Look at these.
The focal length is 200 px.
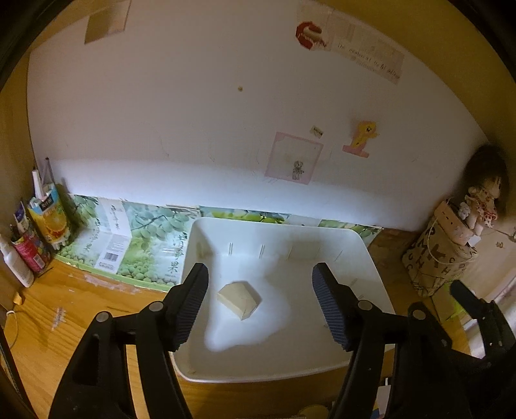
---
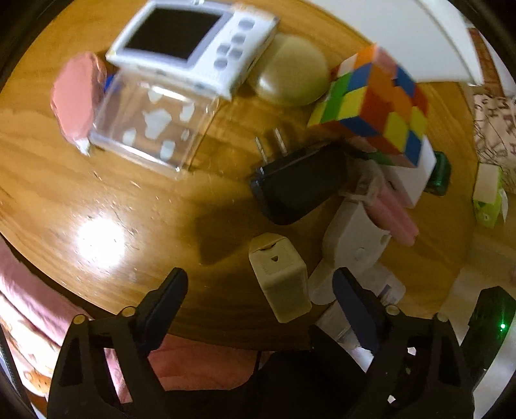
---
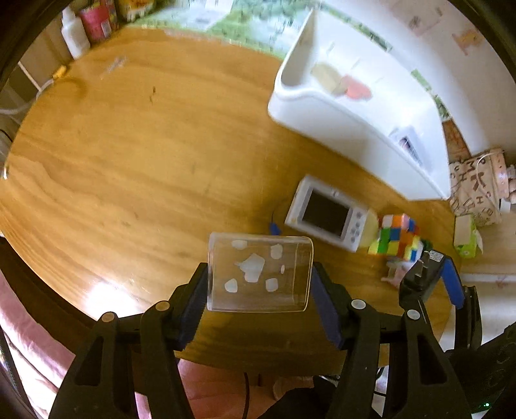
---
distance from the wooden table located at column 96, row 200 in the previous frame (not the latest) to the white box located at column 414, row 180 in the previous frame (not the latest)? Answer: 25.2 centimetres
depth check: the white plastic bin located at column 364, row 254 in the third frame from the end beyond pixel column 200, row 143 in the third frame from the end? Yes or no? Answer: yes
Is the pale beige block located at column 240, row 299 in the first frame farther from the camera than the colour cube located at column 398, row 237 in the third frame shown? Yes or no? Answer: yes
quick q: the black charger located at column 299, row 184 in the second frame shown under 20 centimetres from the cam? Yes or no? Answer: yes
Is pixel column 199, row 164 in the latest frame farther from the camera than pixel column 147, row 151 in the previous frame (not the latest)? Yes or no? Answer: yes
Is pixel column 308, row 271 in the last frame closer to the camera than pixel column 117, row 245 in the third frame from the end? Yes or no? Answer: yes
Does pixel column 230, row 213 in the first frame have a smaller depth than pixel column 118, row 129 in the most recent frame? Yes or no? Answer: no
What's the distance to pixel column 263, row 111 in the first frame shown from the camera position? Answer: 22.9 centimetres
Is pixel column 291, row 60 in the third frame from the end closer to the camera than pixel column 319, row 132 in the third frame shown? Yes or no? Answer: yes
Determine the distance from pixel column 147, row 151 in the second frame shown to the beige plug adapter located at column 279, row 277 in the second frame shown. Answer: 11.2 centimetres
